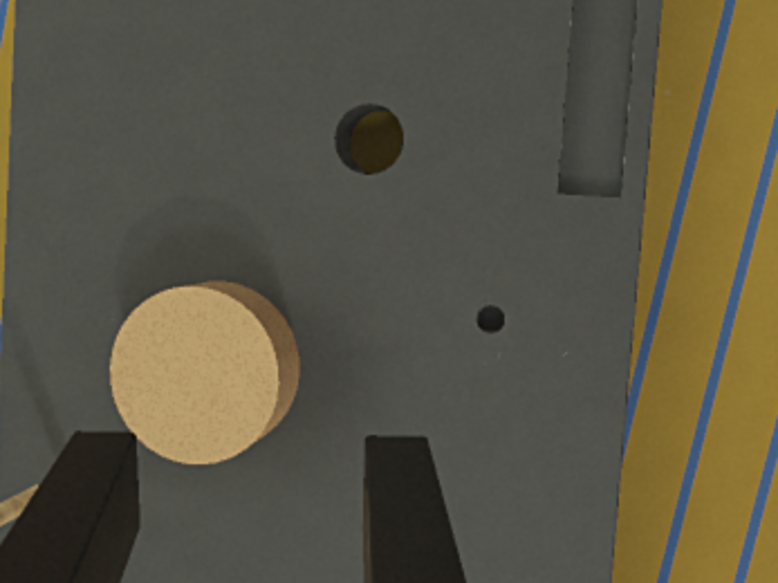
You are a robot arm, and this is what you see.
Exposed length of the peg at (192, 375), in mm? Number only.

19

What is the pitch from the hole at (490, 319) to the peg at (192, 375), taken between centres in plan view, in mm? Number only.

73

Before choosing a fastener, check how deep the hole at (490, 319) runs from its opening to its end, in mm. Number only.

5

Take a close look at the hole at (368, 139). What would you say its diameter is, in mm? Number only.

18

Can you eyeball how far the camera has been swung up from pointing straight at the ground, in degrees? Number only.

11

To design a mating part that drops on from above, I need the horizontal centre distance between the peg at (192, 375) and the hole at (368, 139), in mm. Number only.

71

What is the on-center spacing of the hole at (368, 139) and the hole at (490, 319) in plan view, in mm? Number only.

55

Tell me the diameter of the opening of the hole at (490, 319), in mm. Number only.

7

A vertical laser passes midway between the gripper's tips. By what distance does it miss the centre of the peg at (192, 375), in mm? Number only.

55

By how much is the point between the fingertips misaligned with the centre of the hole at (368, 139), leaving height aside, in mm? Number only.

53

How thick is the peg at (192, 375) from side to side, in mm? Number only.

44

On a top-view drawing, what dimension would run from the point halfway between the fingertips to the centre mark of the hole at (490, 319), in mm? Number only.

18

